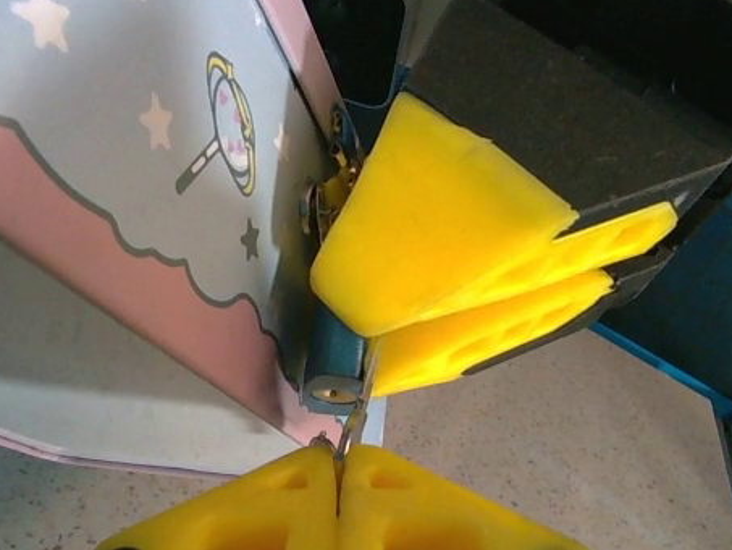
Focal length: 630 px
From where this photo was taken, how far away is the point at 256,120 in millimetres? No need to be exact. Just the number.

102

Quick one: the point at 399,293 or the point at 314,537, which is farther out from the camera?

point at 399,293

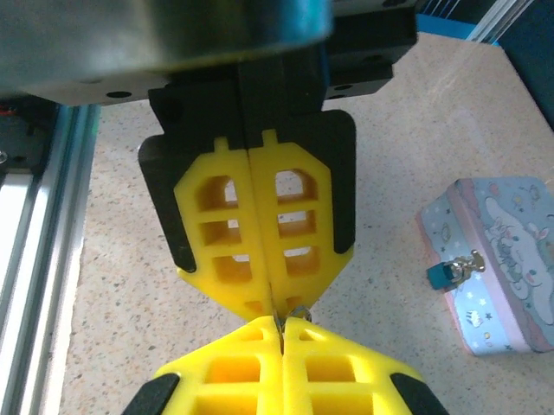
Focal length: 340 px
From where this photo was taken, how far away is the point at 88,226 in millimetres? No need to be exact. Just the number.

312

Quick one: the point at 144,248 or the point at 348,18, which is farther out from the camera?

point at 144,248

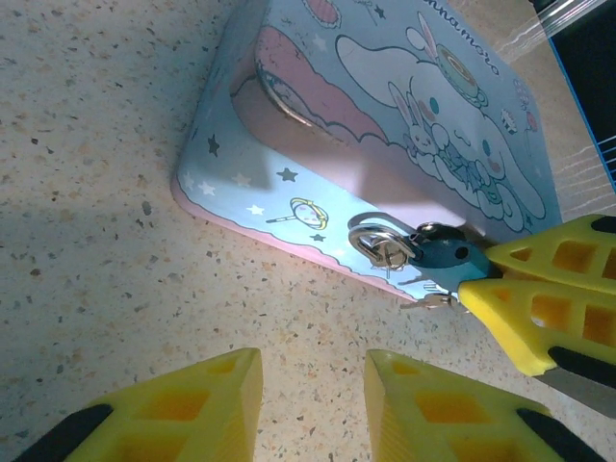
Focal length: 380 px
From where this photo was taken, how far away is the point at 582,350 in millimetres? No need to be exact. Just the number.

103

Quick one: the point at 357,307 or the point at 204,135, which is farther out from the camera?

point at 357,307

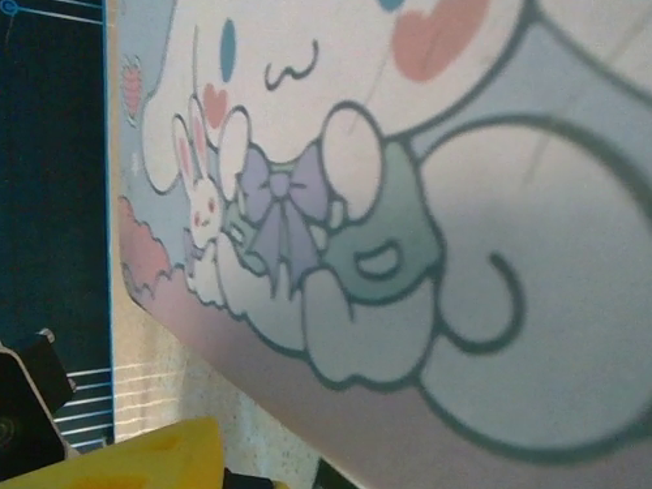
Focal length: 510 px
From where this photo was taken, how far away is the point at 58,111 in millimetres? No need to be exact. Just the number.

604

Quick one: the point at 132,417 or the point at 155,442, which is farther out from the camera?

point at 132,417

